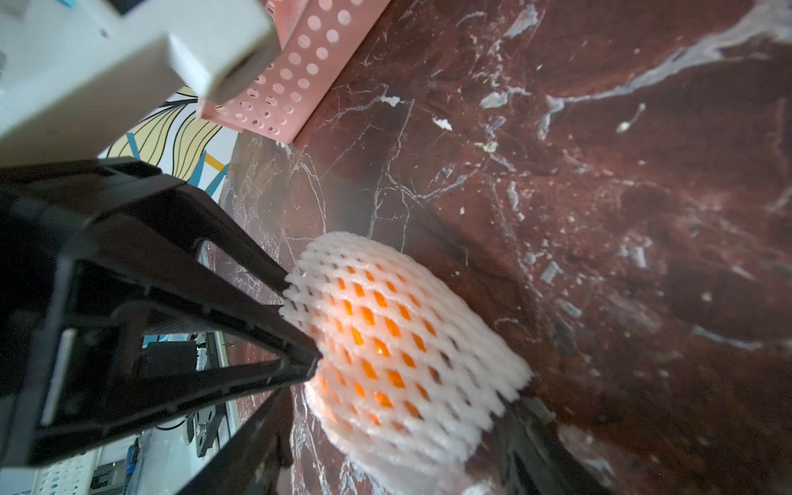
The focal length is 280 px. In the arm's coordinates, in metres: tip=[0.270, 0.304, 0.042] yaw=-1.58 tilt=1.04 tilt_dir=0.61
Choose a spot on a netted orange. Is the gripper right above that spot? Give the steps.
Netted orange: pixel (385, 343)
Spot straight below the gripper: (390, 402)
Offset right in the image ≈ 0.002 m
Offset up in the image ≈ 0.018 m
Image right, in the arm's axes = (cos(yaw), sin(yaw)) = (cos(-1.58), sin(-1.58)) = (-0.009, -1.000)
Image up, in the arm's axes = (-sin(yaw), cos(yaw)) = (1.000, -0.009)
Move = offset right * image right + offset up * image up = 0.002 * (-0.009, -1.000) + 0.018 * (1.000, -0.009) = (0.018, -0.002) m
New position = tip + move = (0.270, 0.304) + (0.018, -0.002) = (0.288, 0.302) m
Length of the move = sqrt(0.018^2 + (-0.002)^2) = 0.018 m
Lined up (within 0.02 m)? 0.018 < 0.02, so yes
